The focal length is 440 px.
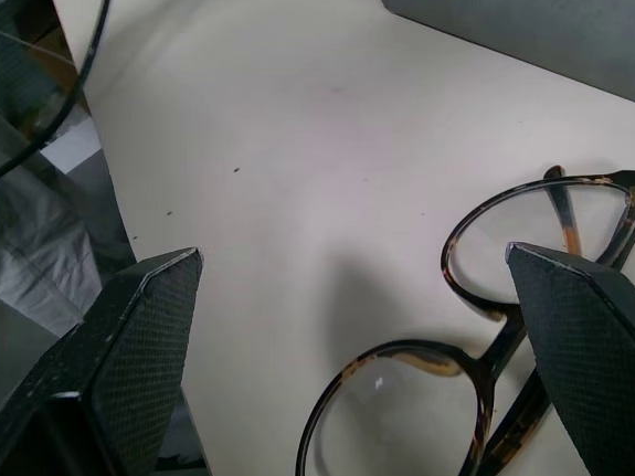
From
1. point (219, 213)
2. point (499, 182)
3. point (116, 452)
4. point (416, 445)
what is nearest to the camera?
point (116, 452)

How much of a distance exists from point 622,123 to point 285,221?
0.116 m

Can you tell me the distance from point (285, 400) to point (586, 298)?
8.6 cm

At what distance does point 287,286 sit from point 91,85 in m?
0.250

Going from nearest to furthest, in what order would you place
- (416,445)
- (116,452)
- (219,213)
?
(116,452) < (416,445) < (219,213)

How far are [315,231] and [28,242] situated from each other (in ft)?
2.873

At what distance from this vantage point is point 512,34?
17.1cm

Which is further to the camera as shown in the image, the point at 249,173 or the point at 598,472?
the point at 249,173

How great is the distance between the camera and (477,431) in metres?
0.103

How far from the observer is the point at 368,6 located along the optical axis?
22.5cm

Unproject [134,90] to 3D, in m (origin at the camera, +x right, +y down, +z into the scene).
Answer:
(-0.118, -0.096, 0.276)

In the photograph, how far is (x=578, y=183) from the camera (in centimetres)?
12.7

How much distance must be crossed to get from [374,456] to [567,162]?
0.104 m

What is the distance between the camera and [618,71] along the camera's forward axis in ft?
0.474

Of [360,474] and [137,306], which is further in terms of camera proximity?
[360,474]

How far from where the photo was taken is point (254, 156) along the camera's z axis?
0.634 feet

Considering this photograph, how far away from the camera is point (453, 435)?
0.107 metres

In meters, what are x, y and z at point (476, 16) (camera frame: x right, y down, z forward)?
(0.068, -0.095, 0.182)

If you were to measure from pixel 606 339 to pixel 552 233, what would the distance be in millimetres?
62

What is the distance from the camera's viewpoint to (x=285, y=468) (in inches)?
4.65

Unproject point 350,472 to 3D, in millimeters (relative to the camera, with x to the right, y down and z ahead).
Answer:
(8, 60, 112)

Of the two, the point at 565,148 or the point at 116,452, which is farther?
the point at 565,148

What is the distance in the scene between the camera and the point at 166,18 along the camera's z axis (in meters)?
0.315
